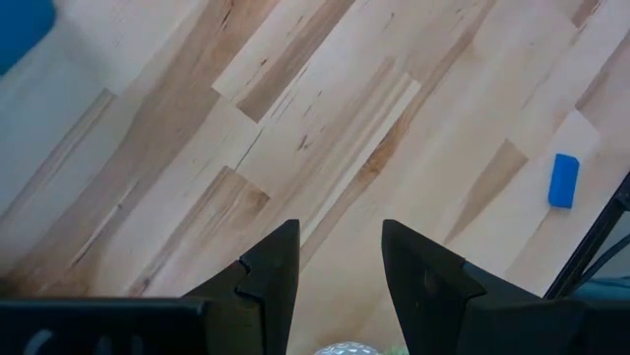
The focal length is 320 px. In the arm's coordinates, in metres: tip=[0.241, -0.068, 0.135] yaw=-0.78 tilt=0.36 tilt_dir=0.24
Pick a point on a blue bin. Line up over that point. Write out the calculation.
Blue bin: at (23, 35)
Spot straight below the gripper: (293, 196)
Error right in the image ≈ -0.183 m
Error up in the image ≈ 0.111 m
Image right, in the arm's axes = (cos(yaw), sin(yaw)) = (cos(-0.78), sin(-0.78)) = (0.711, -0.703)
Image up, in the arm's axes = (-sin(yaw), cos(yaw)) = (0.703, 0.711)
Move = error right × image right + error up × image up = -0.183 × (0.711, -0.703) + 0.111 × (0.703, 0.711) = (-0.052, 0.208) m
New position = tip + move = (0.241, -0.068) + (-0.052, 0.208) = (0.189, 0.140) m
Length of the move = √((-0.052)² + 0.208²) = 0.214 m
Lined up already (within 0.02 m)? 0.214 ≥ 0.02, so no
